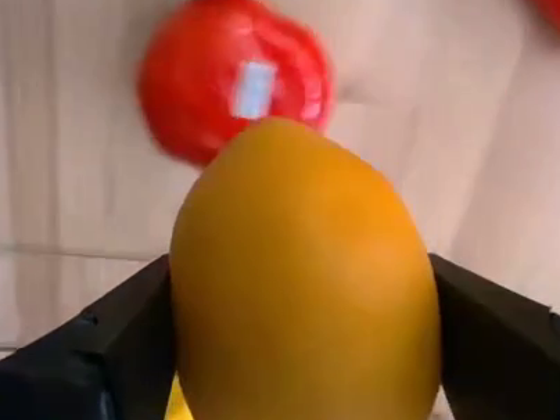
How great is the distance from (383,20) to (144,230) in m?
0.17

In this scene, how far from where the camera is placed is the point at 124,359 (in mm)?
64

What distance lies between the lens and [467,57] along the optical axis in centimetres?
23.8

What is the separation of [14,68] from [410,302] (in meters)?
0.20

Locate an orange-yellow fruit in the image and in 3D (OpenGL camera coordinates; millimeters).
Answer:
(302, 282), at (4, -12, -75)

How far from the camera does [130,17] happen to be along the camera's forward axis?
0.20m

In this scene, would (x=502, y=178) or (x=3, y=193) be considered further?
(x=502, y=178)

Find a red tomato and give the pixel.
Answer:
(233, 74)

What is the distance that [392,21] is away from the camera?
223 millimetres

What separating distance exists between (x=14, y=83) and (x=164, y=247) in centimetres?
11.1

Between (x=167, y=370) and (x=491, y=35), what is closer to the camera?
(x=167, y=370)

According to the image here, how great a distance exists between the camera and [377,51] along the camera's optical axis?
22.8 cm

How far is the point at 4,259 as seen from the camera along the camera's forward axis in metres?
0.24

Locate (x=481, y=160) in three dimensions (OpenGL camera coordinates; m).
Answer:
(0.117, 0.029, -0.268)

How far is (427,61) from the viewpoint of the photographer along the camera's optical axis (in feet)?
0.77

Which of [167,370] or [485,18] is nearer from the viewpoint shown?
[167,370]

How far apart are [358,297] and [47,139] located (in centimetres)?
19.5

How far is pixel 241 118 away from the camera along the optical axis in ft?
0.53

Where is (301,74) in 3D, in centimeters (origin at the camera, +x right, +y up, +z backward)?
(0.8, 5.1, -16.9)
